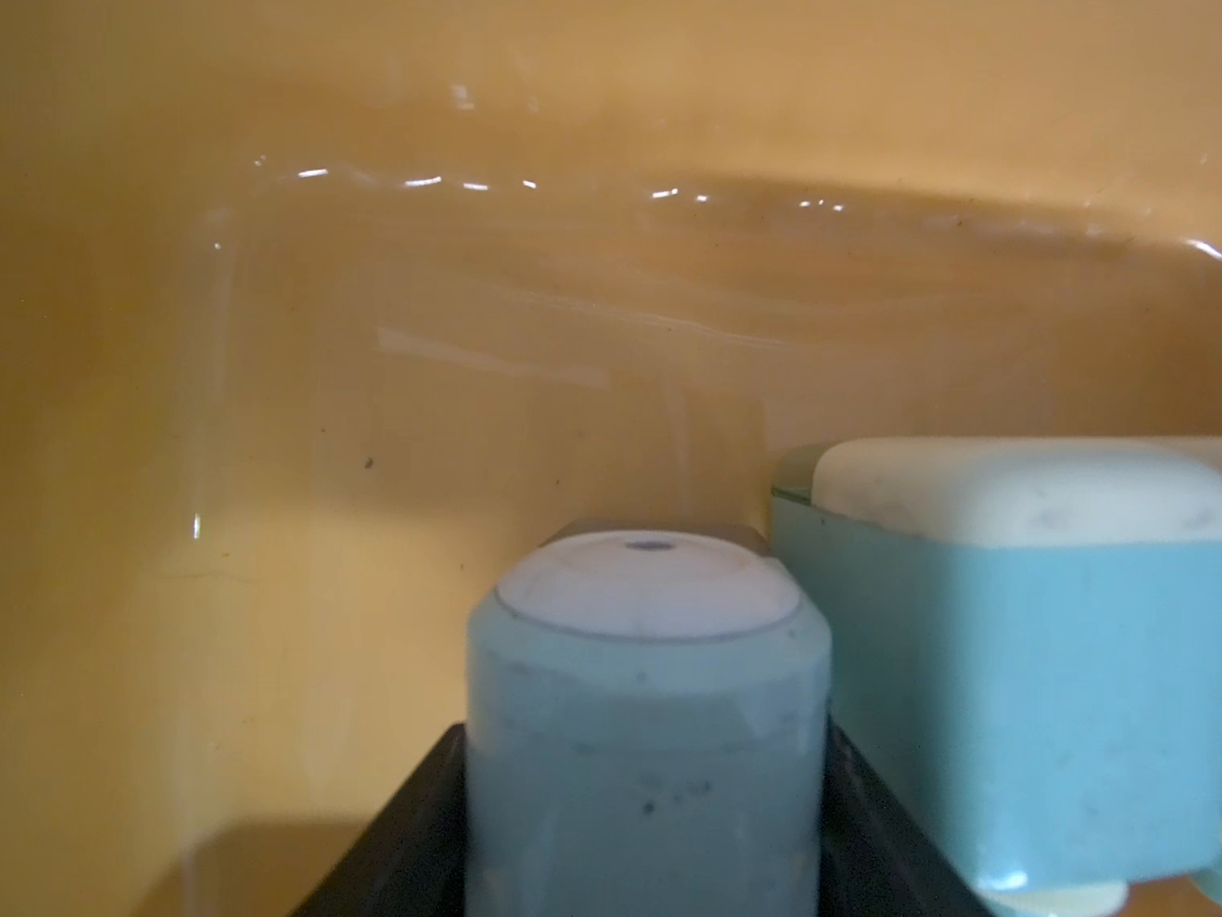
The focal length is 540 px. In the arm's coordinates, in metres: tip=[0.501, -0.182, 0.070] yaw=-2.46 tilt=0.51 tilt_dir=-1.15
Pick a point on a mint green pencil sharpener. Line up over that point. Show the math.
Mint green pencil sharpener: pixel (643, 705)
Spot straight below the gripper: (635, 748)
Offset right in the picture ≈ -0.004 m
Offset up in the picture ≈ 0.021 m
Picture right, in the arm's axes = (cos(yaw), sin(yaw)) = (cos(-2.46), sin(-2.46)) = (-0.777, -0.630)
Picture up, in the arm's axes = (-sin(yaw), cos(yaw)) = (0.630, -0.777)
Move = offset right * picture right + offset up * picture up = -0.004 * (-0.777, -0.630) + 0.021 * (0.630, -0.777) = (0.016, -0.014) m
Target = tip + move = (0.501, -0.182) + (0.016, -0.014) = (0.517, -0.196) m
Distance to move = sqrt(0.016^2 + (-0.014)^2) = 0.021 m
Lined up before the move (within 0.02 m)? 0.021 >= 0.02, so no
